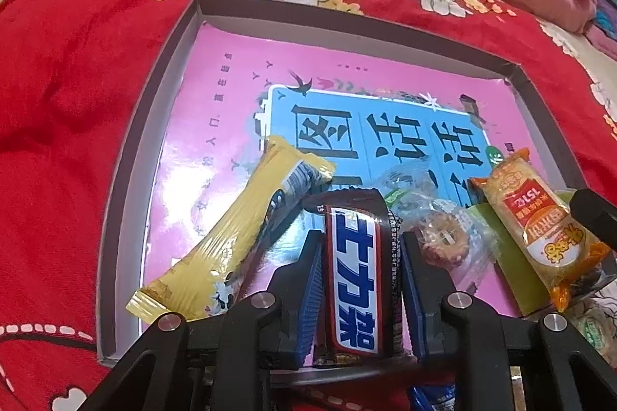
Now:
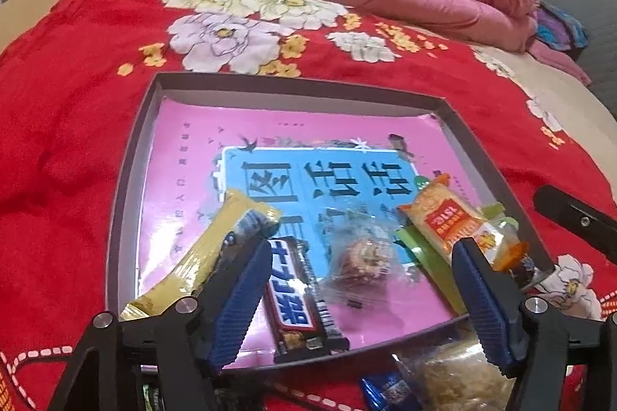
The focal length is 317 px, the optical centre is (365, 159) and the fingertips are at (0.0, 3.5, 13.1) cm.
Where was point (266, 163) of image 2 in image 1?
[321, 109]
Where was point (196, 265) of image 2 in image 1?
[234, 236]
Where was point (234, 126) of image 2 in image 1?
[285, 62]
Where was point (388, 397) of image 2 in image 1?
out of view
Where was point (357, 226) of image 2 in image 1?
[426, 197]
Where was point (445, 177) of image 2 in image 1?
[525, 152]
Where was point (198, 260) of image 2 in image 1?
[237, 229]
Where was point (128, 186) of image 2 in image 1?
[146, 123]
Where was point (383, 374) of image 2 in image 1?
[439, 385]
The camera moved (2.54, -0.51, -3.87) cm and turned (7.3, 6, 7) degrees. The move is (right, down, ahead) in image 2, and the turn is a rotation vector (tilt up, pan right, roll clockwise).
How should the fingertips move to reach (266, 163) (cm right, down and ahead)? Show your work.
In image 1: (321, 109)
Lens distortion: too large to triangulate
Estimated depth ≈ 23.4 cm
Right of the camera ≈ -7.5 cm
Down from the camera ≈ 0.3 cm
Offset = (right, down, depth) - fingertips = (-7.5, 0.3, 23.4) - (0.0, 3.5, 13.1) = (-7.5, -3.2, 10.3) cm
Would the fingertips close on that exact spot? no
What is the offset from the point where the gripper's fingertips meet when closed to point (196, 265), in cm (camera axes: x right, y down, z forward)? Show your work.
In image 1: (234, 236)
Lens distortion: too large to triangulate
Estimated depth ≈ 12.8 cm
Right of the camera ≈ -7.9 cm
Down from the camera ≈ 5.0 cm
Offset = (right, down, depth) - fingertips = (-7.9, 5.0, 12.8) - (0.0, 3.5, 13.1) = (-7.9, 1.5, -0.3) cm
Would the fingertips close on that exact spot? no
